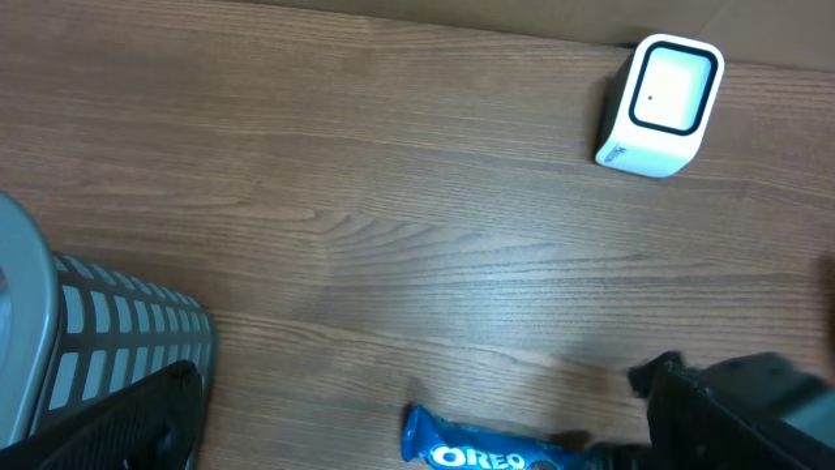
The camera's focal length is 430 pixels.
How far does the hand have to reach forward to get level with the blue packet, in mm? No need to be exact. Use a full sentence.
The fingertips would draw even with the blue packet after a forward move of 195 mm.
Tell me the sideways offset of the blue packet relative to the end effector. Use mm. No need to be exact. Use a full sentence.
To be in line with the blue packet, the fingertips should slide 34 mm right.
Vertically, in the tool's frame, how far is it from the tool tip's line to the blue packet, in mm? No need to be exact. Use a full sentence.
The gripper's vertical error to the blue packet, expressed in its own frame, is 274 mm down.
